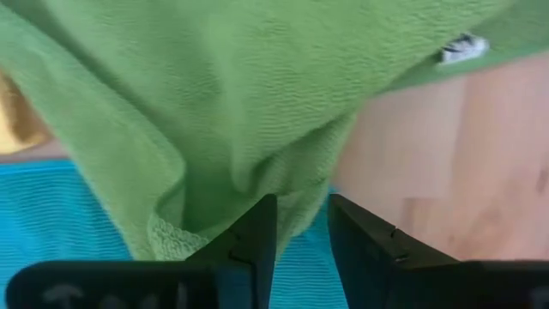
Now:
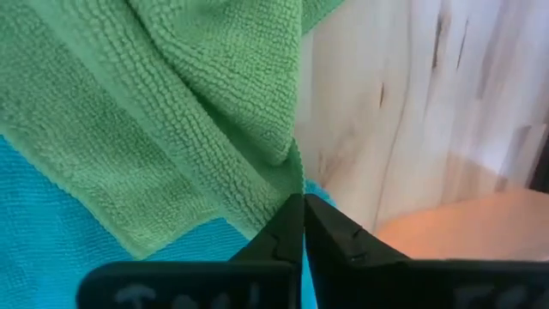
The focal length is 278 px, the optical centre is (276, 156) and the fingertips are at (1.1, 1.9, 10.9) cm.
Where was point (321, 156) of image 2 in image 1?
[452, 237]
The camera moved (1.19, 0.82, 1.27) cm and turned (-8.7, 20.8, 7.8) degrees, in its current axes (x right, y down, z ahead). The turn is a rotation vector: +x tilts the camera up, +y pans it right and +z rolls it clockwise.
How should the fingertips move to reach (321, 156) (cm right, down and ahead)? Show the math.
In image 1: (452, 237)
Lens distortion: small, but there's too little parallax to triangulate reliably
Depth ≈ 15.1 cm
Right of the camera = (x - centre x) × depth / focal length = (321 - 276) × 15.1 / 278 = 2.4 cm
Down from the camera = (y - centre y) × depth / focal length = (156 - 156) × 15.1 / 278 = 0.0 cm
Offset = (right, down, depth) - fingertips = (2.4, 0.0, 15.1) - (1.1, 1.9, 10.9) = (1.3, -1.9, 4.2) cm
If I closed now, would that point be between the fingertips? no
